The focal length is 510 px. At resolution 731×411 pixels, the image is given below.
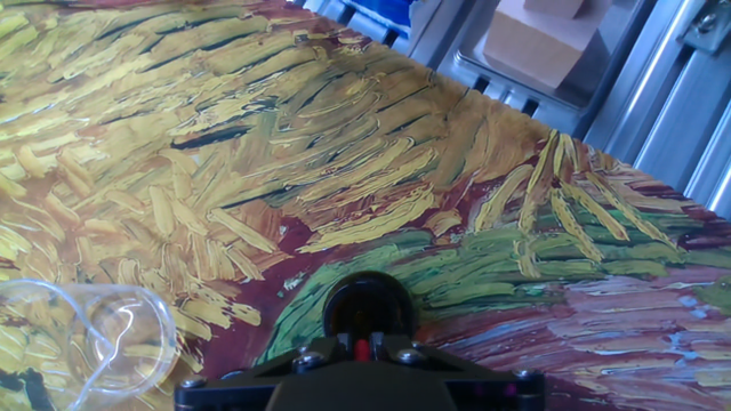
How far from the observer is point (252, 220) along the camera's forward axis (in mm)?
386

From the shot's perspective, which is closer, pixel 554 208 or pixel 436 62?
pixel 554 208

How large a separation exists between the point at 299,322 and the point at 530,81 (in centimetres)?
23.9

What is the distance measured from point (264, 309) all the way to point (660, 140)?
0.310m

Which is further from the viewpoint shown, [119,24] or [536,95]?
[119,24]

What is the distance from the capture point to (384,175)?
383 millimetres

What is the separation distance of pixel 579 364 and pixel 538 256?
0.251 ft

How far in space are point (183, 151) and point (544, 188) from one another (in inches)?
10.72

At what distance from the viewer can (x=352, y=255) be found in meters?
0.375

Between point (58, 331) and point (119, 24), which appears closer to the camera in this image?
point (58, 331)

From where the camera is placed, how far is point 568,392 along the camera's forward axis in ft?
1.141

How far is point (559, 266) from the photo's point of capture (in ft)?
1.186

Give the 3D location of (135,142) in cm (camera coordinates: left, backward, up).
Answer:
(18.2, -40.3, 4.6)

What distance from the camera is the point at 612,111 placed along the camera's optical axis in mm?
378

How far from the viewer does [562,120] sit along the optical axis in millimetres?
379

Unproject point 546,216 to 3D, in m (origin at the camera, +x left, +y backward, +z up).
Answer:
(-0.126, -0.368, -0.011)

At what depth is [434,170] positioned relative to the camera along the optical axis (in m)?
0.380

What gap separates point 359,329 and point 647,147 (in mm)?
254

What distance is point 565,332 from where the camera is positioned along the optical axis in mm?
354

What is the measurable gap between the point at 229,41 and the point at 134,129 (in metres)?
0.101

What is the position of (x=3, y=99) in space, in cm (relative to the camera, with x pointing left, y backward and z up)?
(29.6, -41.8, 8.2)
